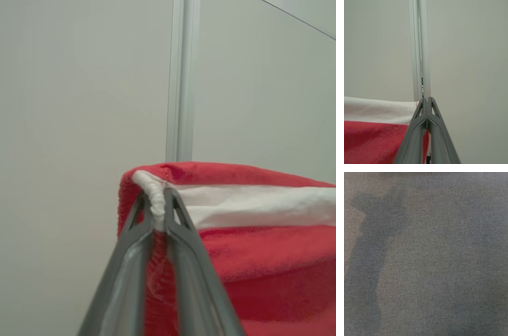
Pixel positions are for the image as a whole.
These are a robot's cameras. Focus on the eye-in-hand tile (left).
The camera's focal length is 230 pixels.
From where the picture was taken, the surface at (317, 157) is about 0.704 m away.
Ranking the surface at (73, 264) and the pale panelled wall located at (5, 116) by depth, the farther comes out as the surface at (73, 264).
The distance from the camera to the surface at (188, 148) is 0.503 m.
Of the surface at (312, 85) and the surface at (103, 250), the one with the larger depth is the surface at (312, 85).
